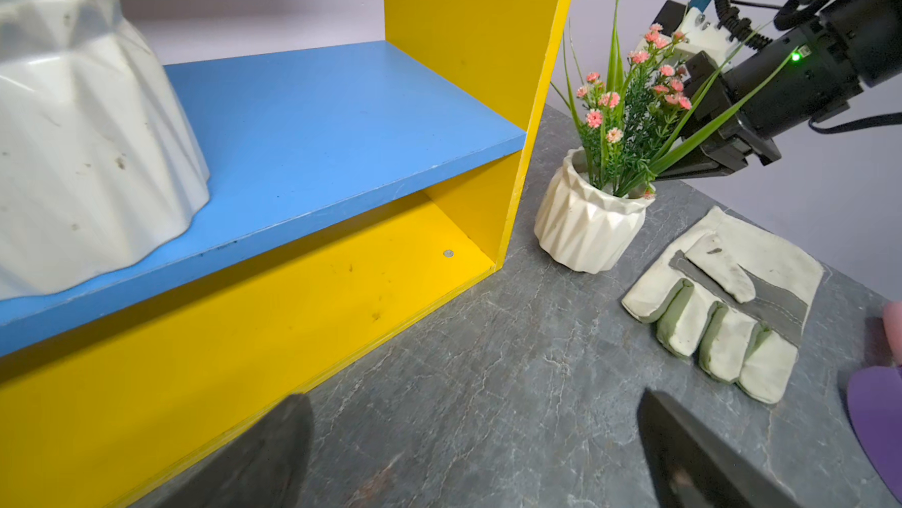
Need the left-right offset of the white faceted pot near (91, 162) wrt the fingertips. Close to 0.120 m to the left.
Lateral offset direction of the work glove near (726, 293) relative to the TCP: left or right? right
Report the distance the white faceted pot near (91, 162) lies ahead of the fingertips along the gripper's heading. Around 0.042 m to go.
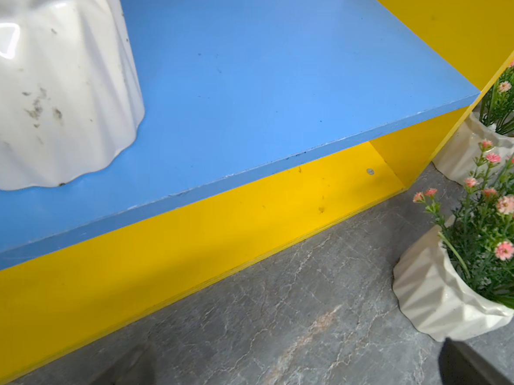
Need the left-right offset of the white faceted pot near (459, 153) wrt the fingertips. Close to 0.205 m to the right.
Lateral offset direction of the pink plant near (505, 249) relative to the TCP: left or right? right
Report the distance the pink plant near (505, 249) lies ahead of the fingertips along the gripper's heading. Around 0.088 m to go.
